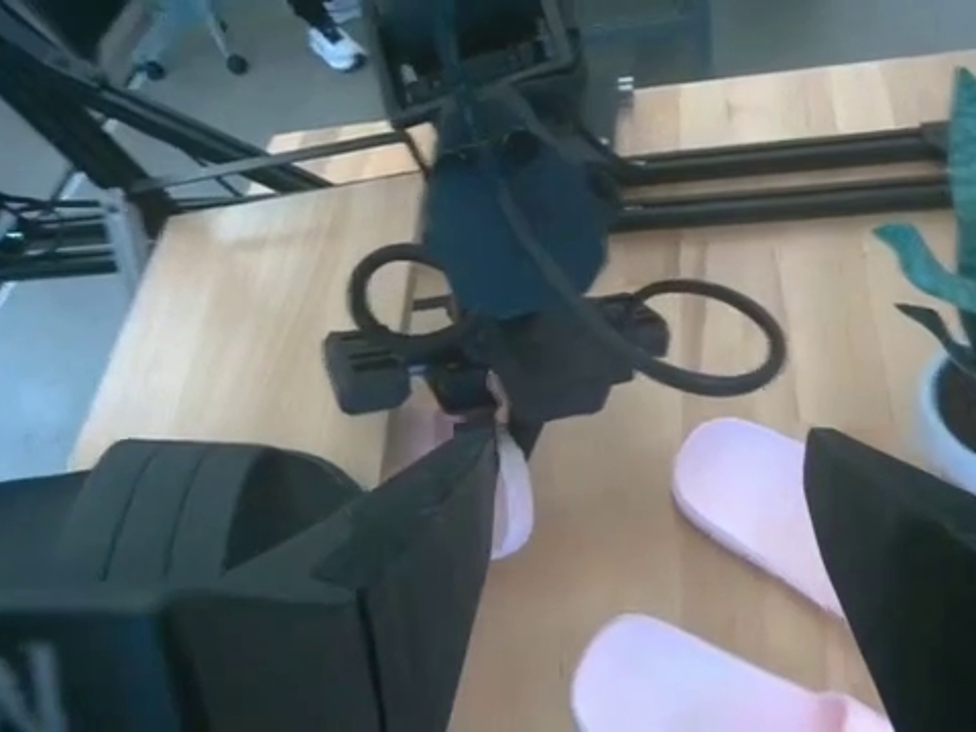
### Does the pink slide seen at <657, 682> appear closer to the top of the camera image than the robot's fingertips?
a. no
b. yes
a. no

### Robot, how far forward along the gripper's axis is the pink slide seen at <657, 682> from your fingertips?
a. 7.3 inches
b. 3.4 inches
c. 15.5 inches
a. 7.3 inches

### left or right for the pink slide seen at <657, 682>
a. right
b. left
a. right

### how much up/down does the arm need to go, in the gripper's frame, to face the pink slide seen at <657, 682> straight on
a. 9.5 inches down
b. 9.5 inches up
a. 9.5 inches down

